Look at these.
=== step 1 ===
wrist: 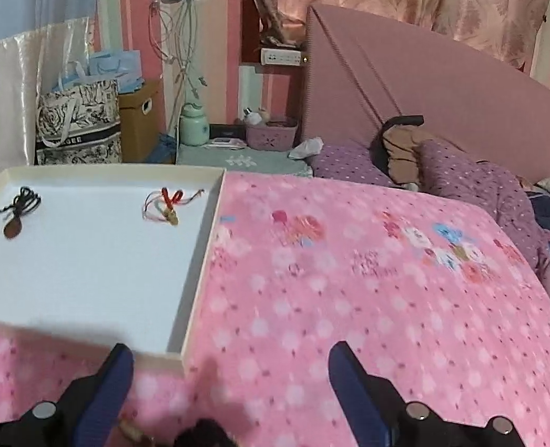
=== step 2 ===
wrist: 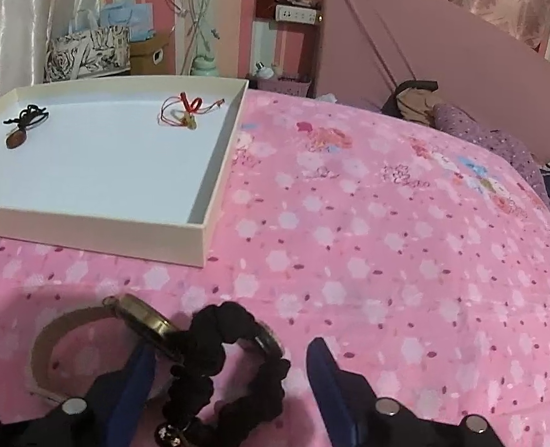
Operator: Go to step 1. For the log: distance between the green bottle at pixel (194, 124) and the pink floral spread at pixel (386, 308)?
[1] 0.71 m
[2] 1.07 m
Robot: 2
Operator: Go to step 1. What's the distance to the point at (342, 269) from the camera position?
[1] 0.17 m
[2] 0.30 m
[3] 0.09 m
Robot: 2
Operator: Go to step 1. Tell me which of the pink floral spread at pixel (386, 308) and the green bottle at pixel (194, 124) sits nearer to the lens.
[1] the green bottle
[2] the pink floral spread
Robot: 2
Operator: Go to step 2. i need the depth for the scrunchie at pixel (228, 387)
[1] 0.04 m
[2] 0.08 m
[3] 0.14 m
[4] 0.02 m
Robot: 3
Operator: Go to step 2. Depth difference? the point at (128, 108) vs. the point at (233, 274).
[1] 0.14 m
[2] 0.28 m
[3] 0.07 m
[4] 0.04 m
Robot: 1
